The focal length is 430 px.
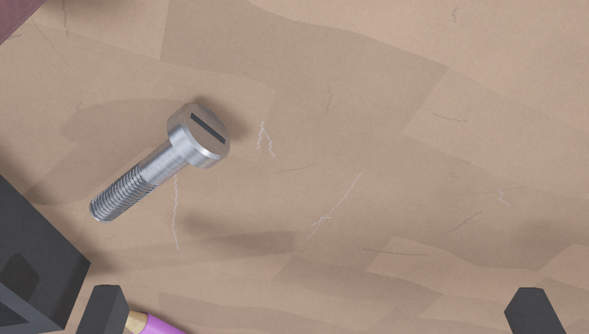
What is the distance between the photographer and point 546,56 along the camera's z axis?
0.095 m

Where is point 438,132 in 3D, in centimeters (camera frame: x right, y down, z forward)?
(3.7, -0.9, 10.9)

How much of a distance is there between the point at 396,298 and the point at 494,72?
0.325 feet

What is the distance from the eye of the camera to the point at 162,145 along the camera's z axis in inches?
3.97

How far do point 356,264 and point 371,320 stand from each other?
4.1cm

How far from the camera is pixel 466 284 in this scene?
15.8 cm

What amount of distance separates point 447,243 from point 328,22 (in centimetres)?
8.8

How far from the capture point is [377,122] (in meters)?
0.107

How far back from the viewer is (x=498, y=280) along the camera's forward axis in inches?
6.15

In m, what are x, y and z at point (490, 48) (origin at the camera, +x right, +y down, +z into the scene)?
(0.043, -0.026, 0.093)

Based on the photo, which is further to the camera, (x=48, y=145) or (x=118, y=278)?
(x=118, y=278)

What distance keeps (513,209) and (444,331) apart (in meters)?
0.079

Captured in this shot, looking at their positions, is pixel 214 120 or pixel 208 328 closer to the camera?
pixel 214 120

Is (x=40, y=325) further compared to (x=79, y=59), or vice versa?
(x=40, y=325)

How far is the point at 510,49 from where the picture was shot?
0.307 feet

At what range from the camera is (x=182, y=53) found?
94 millimetres

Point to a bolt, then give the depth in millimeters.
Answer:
(191,142), 92 millimeters

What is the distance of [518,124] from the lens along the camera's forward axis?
0.352 feet
